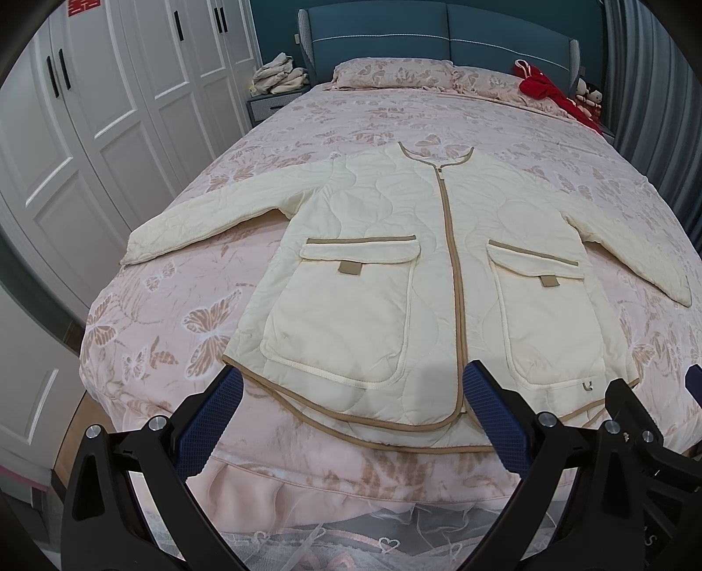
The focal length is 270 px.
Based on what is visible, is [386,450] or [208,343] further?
[208,343]

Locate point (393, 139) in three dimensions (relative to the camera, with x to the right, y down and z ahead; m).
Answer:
(0.116, -0.397, 0.656)

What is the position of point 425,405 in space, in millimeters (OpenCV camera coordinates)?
(69, 112, 228)

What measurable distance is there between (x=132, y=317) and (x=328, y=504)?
1.339 feet

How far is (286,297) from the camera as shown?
316mm

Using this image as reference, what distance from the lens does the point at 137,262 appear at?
1.397 feet

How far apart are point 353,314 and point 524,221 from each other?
32.9 centimetres

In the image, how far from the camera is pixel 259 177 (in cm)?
51.7

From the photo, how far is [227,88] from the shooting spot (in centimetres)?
128.9

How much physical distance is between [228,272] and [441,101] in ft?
3.73

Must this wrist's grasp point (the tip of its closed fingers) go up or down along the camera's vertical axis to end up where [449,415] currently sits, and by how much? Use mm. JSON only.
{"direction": "down", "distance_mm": 85}

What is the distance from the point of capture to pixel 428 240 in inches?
14.54

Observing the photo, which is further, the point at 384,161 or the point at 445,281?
the point at 384,161

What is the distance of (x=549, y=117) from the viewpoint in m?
0.93

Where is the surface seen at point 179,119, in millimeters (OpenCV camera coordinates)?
(-903, -874, 1008)

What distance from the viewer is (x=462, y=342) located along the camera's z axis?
265 millimetres

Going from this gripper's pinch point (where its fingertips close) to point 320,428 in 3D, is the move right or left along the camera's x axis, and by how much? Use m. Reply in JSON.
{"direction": "left", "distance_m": 0.029}

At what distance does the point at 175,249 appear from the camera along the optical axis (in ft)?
1.41

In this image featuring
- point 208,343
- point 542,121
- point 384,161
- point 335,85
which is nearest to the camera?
point 208,343

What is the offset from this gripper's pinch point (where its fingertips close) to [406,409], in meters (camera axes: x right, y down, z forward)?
(0.052, 0.080, 0.097)

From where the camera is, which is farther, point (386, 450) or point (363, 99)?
point (363, 99)

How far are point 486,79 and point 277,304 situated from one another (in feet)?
5.09

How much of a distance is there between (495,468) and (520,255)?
0.911ft

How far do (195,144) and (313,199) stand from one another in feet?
4.21

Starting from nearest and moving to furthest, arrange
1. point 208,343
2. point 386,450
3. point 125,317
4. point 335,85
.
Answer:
point 386,450, point 208,343, point 125,317, point 335,85

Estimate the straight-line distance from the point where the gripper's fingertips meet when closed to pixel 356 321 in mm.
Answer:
158

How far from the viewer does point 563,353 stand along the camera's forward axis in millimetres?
230
